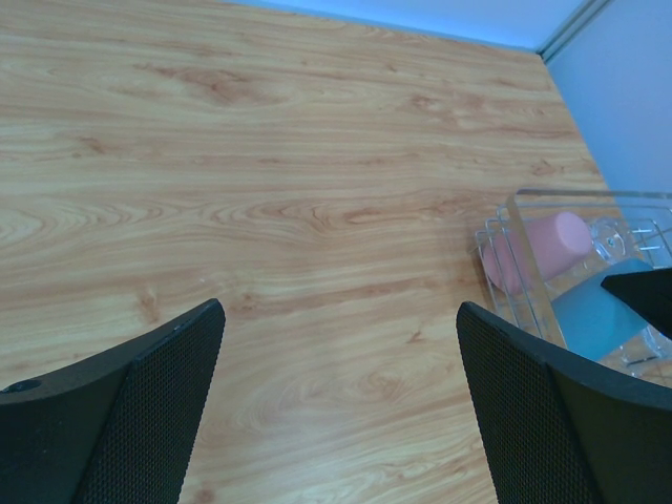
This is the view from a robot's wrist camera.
Sideways distance, fingertips to the pink cup at (561, 240) in centimeters?
Answer: right: 23.1
How far ahead of the fingertips is the pink cup at (561, 240), measured along the gripper's pointing direction in centimeters? Number only.
Answer: 21.2
